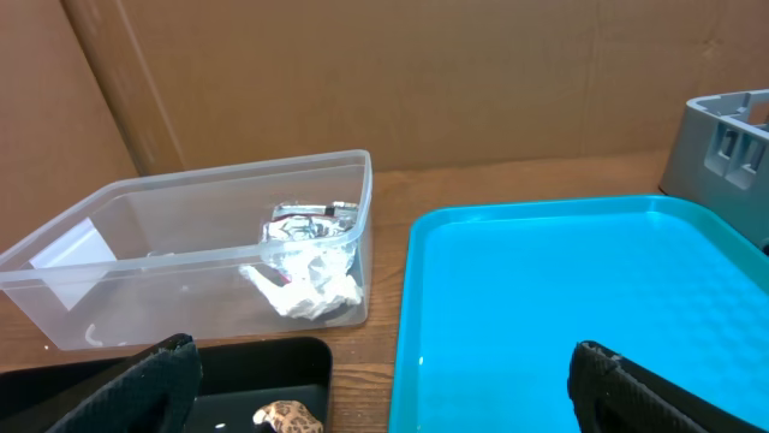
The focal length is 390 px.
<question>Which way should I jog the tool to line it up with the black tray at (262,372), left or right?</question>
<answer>left</answer>
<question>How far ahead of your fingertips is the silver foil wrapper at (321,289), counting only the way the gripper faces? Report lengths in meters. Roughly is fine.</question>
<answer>approx. 0.18 meters</answer>
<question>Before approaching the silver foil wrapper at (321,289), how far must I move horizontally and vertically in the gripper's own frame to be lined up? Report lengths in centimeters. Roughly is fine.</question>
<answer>left 5 centimeters and down 11 centimeters</answer>
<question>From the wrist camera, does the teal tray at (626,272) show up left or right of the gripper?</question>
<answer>right</answer>
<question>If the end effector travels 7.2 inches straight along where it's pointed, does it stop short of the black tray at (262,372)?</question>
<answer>nope</answer>
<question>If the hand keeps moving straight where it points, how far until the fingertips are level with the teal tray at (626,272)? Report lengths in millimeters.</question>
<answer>approx. 218 millimeters</answer>
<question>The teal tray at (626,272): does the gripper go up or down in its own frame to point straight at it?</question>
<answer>down</answer>
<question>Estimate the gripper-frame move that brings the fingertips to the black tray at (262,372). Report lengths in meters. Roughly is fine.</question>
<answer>left 0.09 meters, down 0.15 meters and forward 0.13 meters</answer>
